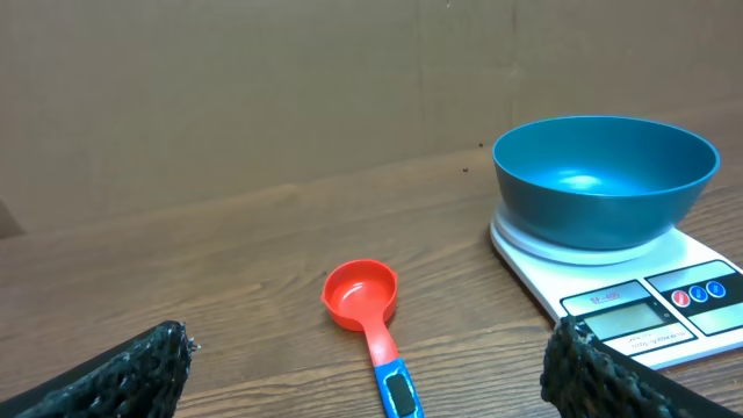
Measured left/right from the fingertips, the white scale at column 651, row 295 sits 8.3 in right.
The distance from the fingertips to the blue bowl at column 605, row 175 is 15.0 in.
